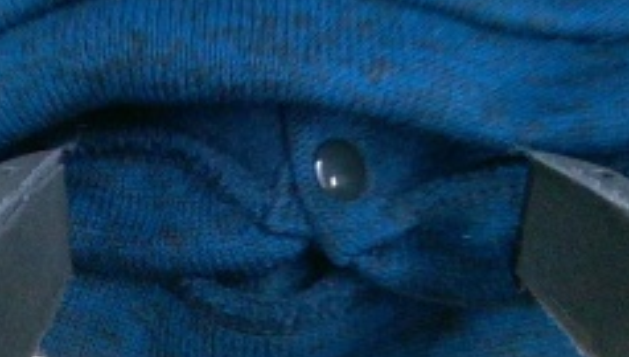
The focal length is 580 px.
(1) Distance between pixel (323, 218) and the little snap button @ (339, 167) please
(in metres)
Solution: 0.009 m.
(2) how far away is the little snap button @ (339, 167) from the camera in this shot
(in metres)
Solution: 0.099 m.
(3) Pixel (83, 56) and pixel (181, 334): which one is nearer to the camera?
Solution: Pixel (83, 56).
(4) Along the viewing direction, how far away is pixel (474, 313)? (in metres)
Solution: 0.107 m.
(5) If I'm looking through this camera, how far away is pixel (323, 218)? (in metres)
Solution: 0.099 m.
(6) How far is pixel (99, 3) from me, looking through this camera? (in metres)
Solution: 0.083 m.
(7) How far from the camera would you say pixel (93, 204) is? (in metres)
Solution: 0.097 m.
